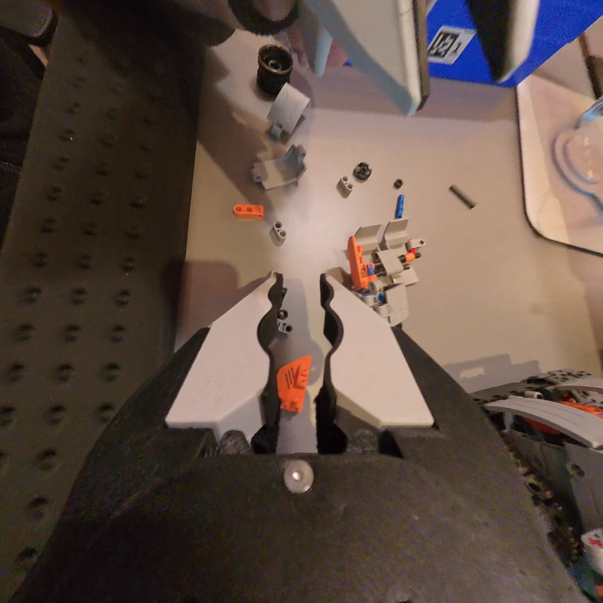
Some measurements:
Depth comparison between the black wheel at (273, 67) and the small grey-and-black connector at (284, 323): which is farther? the black wheel
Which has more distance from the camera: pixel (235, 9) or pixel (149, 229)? pixel (149, 229)
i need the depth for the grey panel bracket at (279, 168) 21.7 cm
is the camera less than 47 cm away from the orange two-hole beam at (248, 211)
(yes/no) yes
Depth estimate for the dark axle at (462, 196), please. 25.5 cm
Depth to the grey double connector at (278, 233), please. 19.9 cm
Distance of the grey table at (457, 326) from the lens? 22.8 cm
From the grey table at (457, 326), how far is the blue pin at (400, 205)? 12.1 cm
